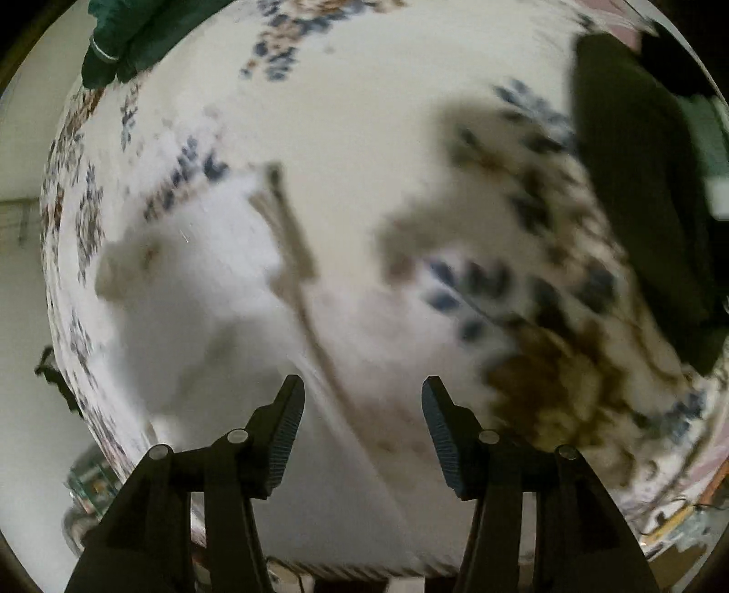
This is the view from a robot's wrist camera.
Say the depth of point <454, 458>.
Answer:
0.071 metres
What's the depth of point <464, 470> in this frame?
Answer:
0.064 metres
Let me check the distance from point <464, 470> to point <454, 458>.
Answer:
0.007 metres
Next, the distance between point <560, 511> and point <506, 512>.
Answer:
0.017 metres
